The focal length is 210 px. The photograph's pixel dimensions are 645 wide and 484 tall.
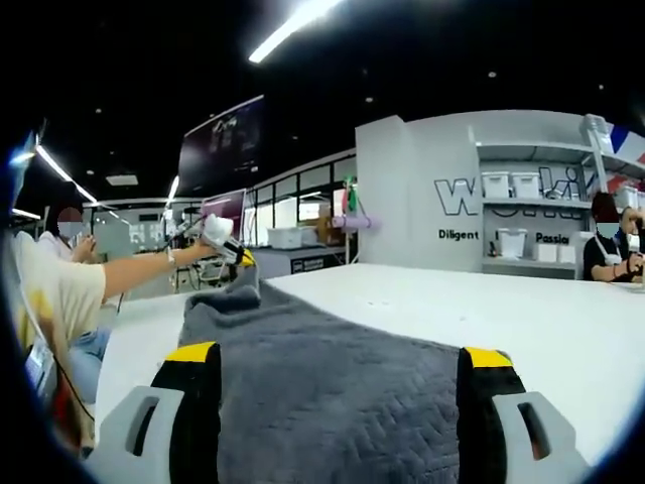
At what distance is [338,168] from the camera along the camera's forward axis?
13.062ft

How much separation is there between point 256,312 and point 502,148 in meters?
2.361

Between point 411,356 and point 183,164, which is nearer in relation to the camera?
point 411,356

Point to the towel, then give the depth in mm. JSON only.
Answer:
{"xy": [334, 363], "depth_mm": 251}

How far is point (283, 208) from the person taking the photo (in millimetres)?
5134

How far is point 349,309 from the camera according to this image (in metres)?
0.484

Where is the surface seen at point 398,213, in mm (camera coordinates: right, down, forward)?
(818, -503, 2643)

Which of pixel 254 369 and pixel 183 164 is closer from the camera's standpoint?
pixel 254 369

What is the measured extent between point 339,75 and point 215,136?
202.8cm

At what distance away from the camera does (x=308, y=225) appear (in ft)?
10.232

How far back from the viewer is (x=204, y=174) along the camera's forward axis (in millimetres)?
788

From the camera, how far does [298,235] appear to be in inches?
98.94

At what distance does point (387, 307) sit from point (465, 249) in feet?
7.385

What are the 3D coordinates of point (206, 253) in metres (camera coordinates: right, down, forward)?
(-0.338, 0.003, 0.487)

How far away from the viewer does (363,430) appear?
138mm

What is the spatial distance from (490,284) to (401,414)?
0.677m

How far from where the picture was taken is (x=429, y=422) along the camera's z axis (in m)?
0.133

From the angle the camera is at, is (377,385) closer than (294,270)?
Yes
